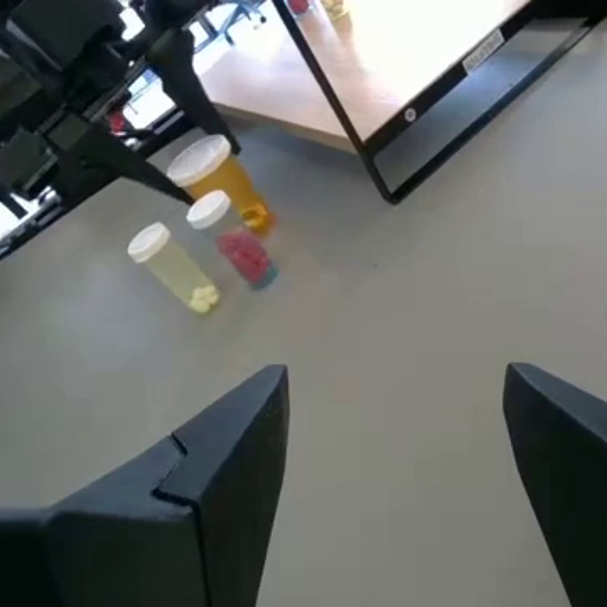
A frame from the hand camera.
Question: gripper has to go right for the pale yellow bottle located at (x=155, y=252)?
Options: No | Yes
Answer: No

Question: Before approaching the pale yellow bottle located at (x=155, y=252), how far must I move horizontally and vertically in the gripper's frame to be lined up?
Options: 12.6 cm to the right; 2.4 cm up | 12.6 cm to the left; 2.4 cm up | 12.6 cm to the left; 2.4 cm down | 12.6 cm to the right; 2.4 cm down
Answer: 12.6 cm to the left; 2.4 cm down

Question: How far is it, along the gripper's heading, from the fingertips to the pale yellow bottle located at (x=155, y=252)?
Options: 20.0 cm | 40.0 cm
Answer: 20.0 cm

